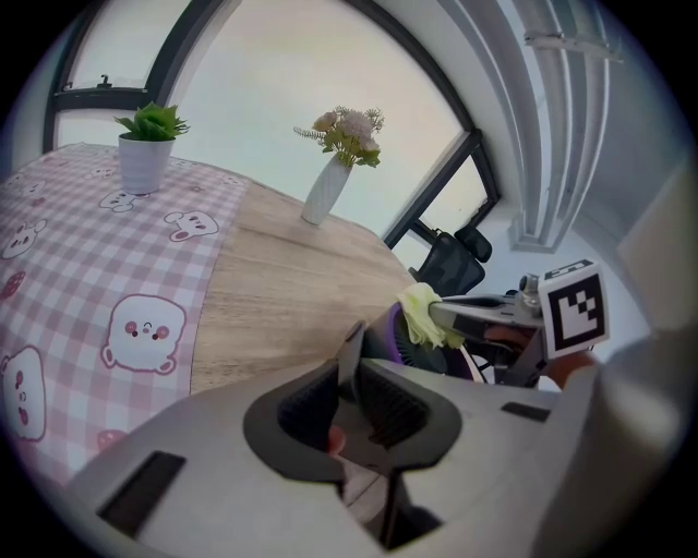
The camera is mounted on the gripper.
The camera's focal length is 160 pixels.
Input: Do you think the spot at pixel (229,160) or the spot at pixel (374,300) is closer to the camera?
Output: the spot at pixel (374,300)
Input: Depth-wise, which is further back, the spot at pixel (324,133) or the spot at pixel (271,162)?
Output: the spot at pixel (271,162)
Input: Quick one: the spot at pixel (303,165) or the spot at pixel (395,282), which is farther out from the camera?
Output: the spot at pixel (303,165)
Input: What is the depth value of the spot at pixel (218,356)? No need to be exact.
Output: 5 in
Input: Could you tell me how far apart the spot at pixel (374,300) and the spot at pixel (324,133) really are? No need to be exact.
Output: 16 in
